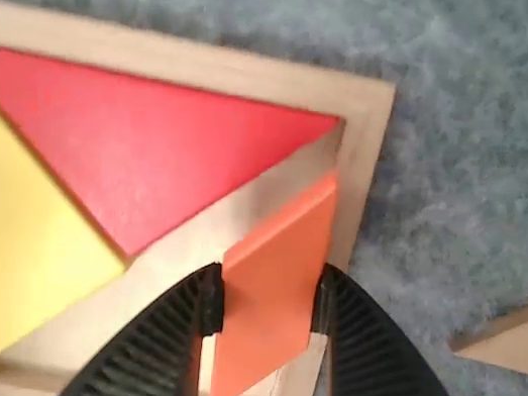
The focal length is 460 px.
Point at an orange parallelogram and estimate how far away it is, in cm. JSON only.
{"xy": [271, 284], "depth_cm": 11.1}
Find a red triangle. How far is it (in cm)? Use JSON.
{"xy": [145, 147], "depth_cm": 11.9}
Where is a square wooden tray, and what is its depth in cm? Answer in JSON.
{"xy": [366, 159], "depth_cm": 12.0}
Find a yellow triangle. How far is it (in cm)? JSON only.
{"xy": [3, 239], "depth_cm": 12.9}
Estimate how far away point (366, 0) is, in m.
0.116
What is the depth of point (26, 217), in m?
0.126
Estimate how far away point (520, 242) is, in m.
0.136
